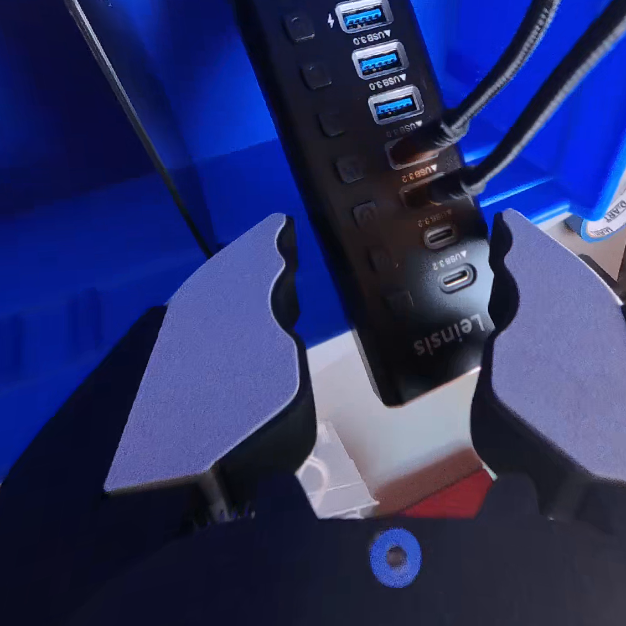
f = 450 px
sensor-to-spot at pixel (247, 303) distance (cm) = 10
the spot at pixel (45, 17)/the spot at pixel (216, 86) closer to camera = spot at pixel (45, 17)
the spot at pixel (224, 453) distance from lens (cm) = 7
nearer item, the spot at pixel (516, 286) vs the spot at pixel (372, 359) = spot at pixel (516, 286)
the spot at pixel (253, 495) camera range (cm) = 8
the spot at pixel (247, 303) to the spot at pixel (45, 17) straight line (cm) = 13
Distance (the spot at pixel (216, 86), the spot at pixel (516, 286)) (cm) = 15
Euclidean distance the spot at pixel (372, 359) to the spot at pixel (253, 495) (cm) = 6
